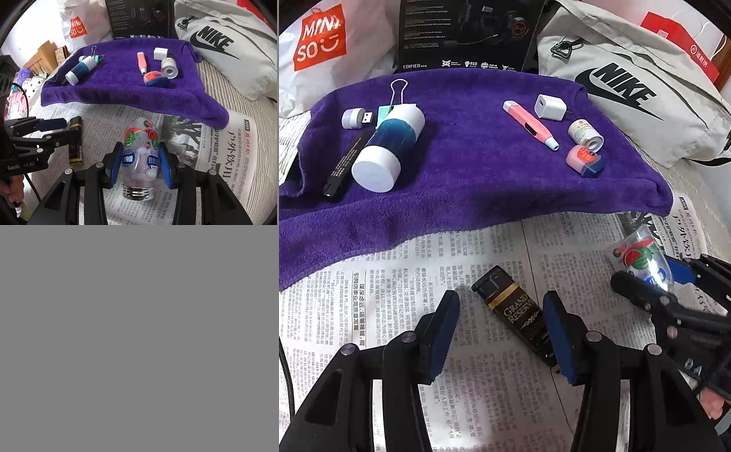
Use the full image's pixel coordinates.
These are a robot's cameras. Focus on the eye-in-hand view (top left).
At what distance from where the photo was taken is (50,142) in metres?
0.086

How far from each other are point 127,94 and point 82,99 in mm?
88

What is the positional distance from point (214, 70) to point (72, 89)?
0.997ft

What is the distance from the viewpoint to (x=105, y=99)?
0.155m

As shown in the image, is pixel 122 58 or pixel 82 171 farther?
pixel 122 58

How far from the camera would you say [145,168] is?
0.086 metres

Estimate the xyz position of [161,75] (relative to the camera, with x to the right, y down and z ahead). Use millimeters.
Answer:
(32, -65, 154)

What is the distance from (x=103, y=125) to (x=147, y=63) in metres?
0.159

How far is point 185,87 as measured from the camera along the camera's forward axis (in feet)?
0.474

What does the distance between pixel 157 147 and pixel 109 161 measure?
0.159ft

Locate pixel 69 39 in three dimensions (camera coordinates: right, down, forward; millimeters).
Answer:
(-286, -317, 269)

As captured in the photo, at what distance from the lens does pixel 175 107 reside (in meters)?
0.129

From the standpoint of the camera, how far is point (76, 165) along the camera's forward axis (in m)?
0.118

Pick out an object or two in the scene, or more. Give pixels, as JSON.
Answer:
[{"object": "clear candy bottle", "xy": [141, 156]}]

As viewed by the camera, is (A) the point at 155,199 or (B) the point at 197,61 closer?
(A) the point at 155,199

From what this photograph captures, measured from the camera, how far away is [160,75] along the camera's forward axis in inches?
6.04

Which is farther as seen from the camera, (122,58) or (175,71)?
(122,58)

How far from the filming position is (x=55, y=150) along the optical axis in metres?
0.130
